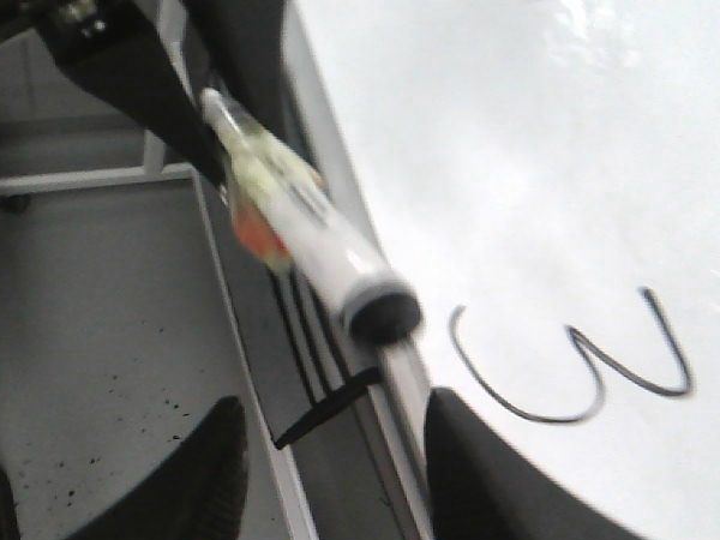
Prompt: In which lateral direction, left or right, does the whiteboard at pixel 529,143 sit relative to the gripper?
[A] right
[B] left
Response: A

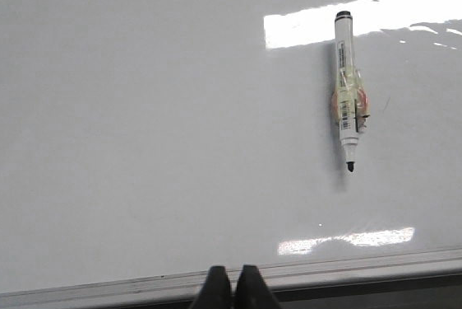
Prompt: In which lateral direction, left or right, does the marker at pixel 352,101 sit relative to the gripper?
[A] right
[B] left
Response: A

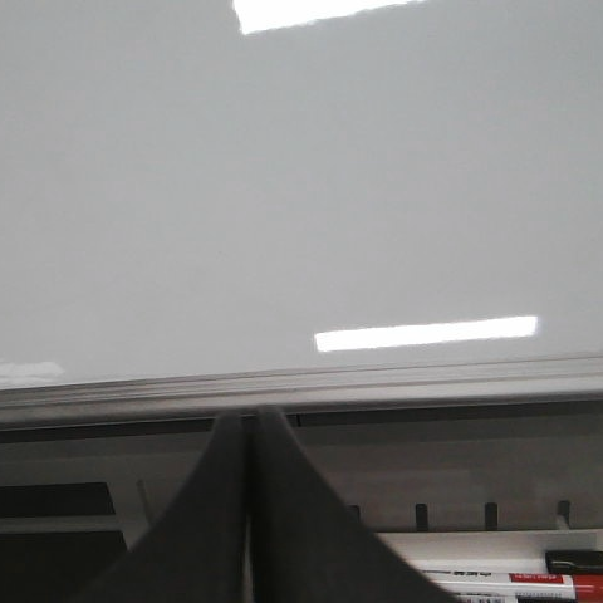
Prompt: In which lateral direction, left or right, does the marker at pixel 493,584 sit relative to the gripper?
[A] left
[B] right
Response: B

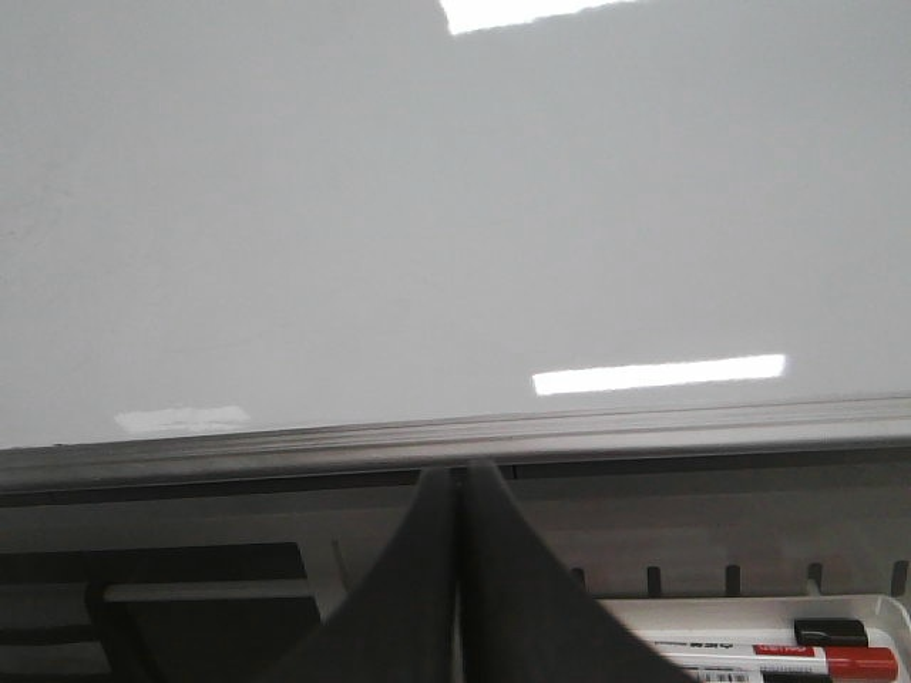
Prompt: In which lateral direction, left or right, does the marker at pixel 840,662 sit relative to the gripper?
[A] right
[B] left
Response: A

